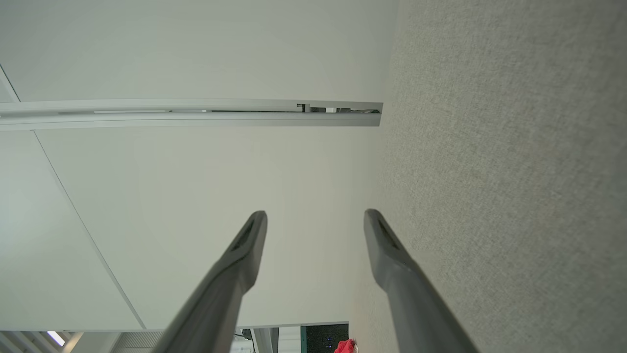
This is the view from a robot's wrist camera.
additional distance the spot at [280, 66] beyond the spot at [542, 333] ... 49.4 centimetres.
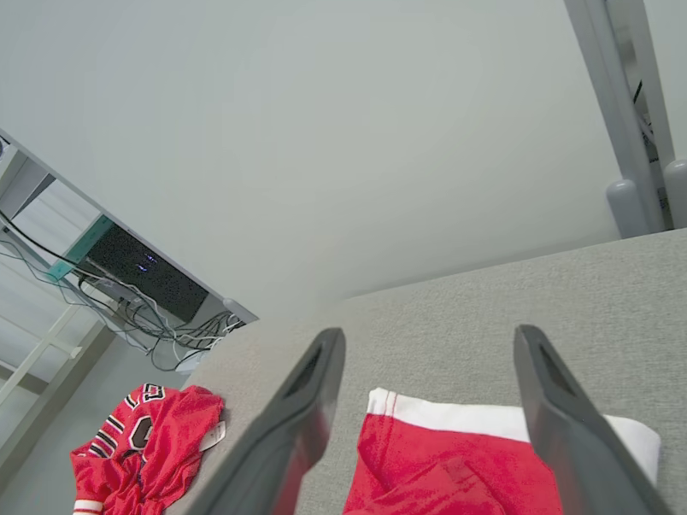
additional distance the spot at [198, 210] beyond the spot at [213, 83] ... 25.7 centimetres.
